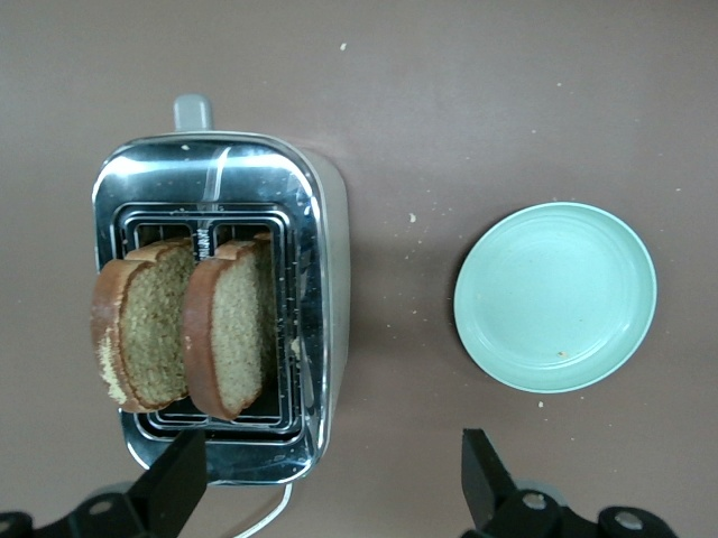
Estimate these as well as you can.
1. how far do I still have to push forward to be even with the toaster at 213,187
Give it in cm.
about 11.0 centimetres
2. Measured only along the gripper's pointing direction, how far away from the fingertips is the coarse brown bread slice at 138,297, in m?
about 0.093 metres
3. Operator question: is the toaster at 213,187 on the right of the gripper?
no
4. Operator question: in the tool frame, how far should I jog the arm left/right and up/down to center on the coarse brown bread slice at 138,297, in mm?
121 millimetres left and 40 millimetres up
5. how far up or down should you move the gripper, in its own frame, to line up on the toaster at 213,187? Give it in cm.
10.6 centimetres up
